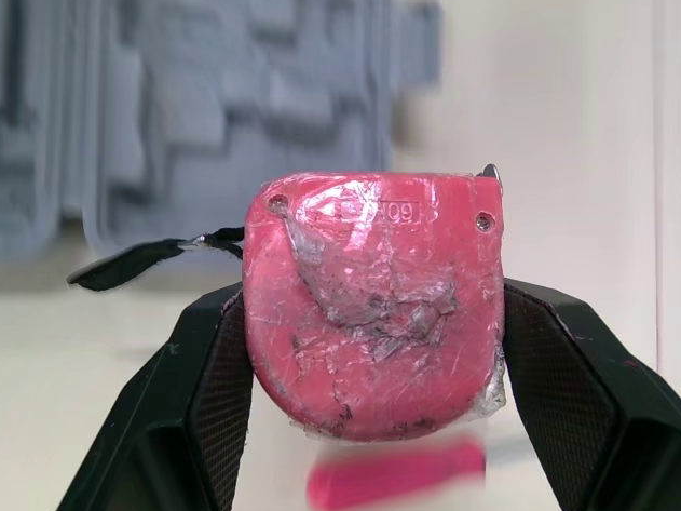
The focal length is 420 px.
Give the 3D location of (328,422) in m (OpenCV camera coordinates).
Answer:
(-0.002, 0.032, 0.082)

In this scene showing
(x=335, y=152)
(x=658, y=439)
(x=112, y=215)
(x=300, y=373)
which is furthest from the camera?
(x=335, y=152)

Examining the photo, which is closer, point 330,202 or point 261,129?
point 330,202

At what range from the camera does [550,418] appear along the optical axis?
0.247 feet

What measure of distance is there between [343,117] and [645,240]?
0.195 metres

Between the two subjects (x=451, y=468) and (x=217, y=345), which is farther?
(x=451, y=468)

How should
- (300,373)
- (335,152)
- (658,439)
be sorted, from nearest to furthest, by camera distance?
1. (658,439)
2. (300,373)
3. (335,152)

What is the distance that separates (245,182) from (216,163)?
0.014m

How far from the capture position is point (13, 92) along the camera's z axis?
0.153 meters

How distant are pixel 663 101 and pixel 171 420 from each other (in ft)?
1.036

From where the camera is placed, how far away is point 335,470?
0.184 meters

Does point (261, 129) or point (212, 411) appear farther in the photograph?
point (261, 129)

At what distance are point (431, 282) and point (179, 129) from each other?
0.438ft

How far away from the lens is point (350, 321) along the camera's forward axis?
0.278 feet

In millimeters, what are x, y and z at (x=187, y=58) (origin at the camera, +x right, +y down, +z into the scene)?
(-64, -81, 176)

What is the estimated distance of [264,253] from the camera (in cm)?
8.7

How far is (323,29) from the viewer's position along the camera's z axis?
7.56 inches

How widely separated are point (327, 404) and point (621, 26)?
0.285 m

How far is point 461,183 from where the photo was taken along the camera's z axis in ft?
0.300

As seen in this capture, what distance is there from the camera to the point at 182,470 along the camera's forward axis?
0.061 metres

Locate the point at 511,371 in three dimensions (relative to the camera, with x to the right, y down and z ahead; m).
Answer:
(0.038, 0.026, 0.094)

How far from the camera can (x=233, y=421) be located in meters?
0.078
